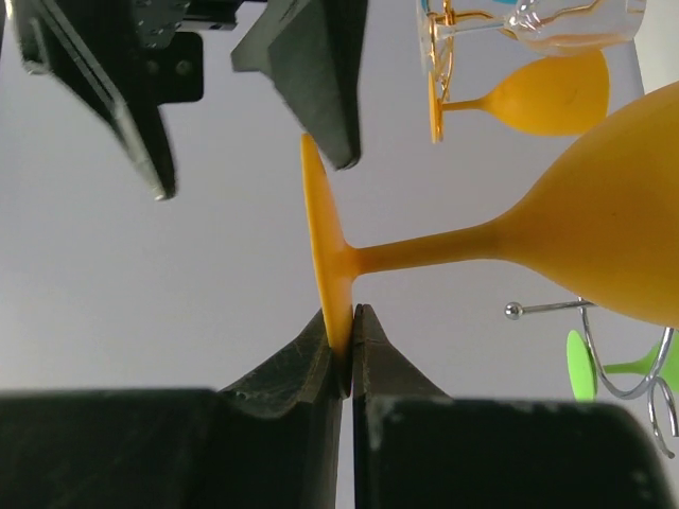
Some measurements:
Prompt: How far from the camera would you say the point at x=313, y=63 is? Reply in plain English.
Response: The estimated depth of the point at x=313, y=63 from the camera is 17.1 cm.

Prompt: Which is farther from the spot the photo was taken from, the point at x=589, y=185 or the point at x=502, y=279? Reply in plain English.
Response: Of the point at x=589, y=185 and the point at x=502, y=279, the one sitting further away is the point at x=502, y=279.

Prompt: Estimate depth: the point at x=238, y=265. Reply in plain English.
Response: Looking through the camera, the point at x=238, y=265 is about 78.5 cm away.

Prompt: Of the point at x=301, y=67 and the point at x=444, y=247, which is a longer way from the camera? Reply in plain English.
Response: Between the point at x=301, y=67 and the point at x=444, y=247, the object deeper in the scene is the point at x=301, y=67.

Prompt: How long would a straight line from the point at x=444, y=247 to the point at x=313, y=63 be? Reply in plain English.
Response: The point at x=444, y=247 and the point at x=313, y=63 are 9.0 cm apart.

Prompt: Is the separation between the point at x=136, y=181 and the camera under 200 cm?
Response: yep

